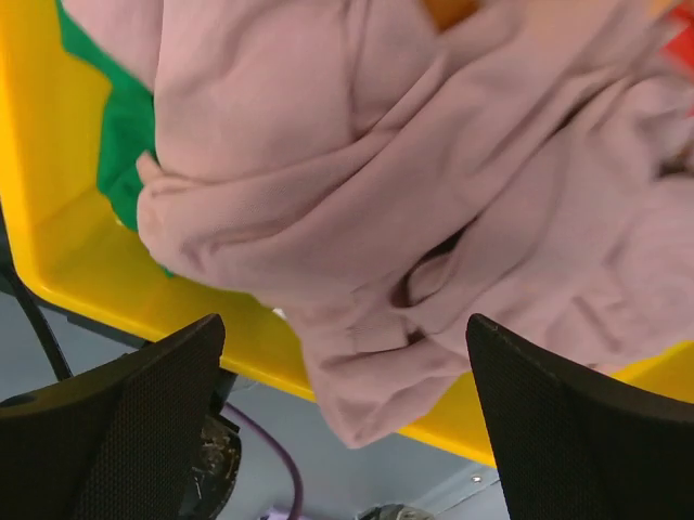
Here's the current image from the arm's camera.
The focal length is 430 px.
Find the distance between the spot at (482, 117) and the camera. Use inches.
Approx. 5.3in.
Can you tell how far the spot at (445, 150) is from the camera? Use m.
Approx. 0.139m.
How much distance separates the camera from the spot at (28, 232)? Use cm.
Approx. 19.2cm.
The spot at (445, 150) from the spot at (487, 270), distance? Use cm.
Approx. 5.0cm.
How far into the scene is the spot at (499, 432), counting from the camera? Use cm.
Approx. 11.5cm.
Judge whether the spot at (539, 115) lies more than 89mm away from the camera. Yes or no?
Yes.
